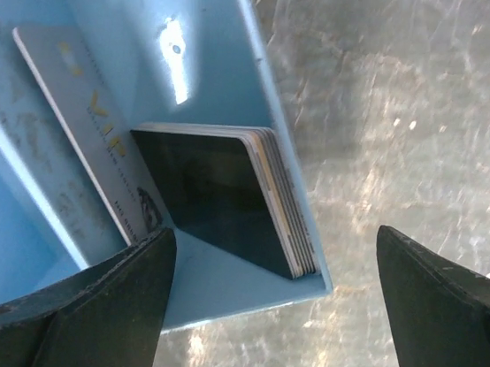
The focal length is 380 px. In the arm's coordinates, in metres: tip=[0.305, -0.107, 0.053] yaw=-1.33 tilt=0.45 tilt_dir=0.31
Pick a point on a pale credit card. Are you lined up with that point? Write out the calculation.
Pale credit card: at (53, 46)
Spot straight below the gripper: (274, 236)
Error right in the picture ≈ -0.081 m
Error up in the picture ≈ 0.068 m
Picture right, in the arm's axes = (cos(yaw), sin(yaw)) = (cos(-1.33), sin(-1.33)) = (0.238, -0.971)
Picture up, in the arm's axes = (-sin(yaw), cos(yaw)) = (0.971, 0.238)
Move = error right × picture right + error up × picture up = -0.081 × (0.238, -0.971) + 0.068 × (0.971, 0.238) = (0.047, 0.095) m
Target = tip + move = (0.305, -0.107) + (0.047, 0.095) = (0.352, -0.012) m
Distance to move = √(0.047² + 0.095²) = 0.106 m
Lined up (within 0.02 m)? 0.106 ≥ 0.02, so no
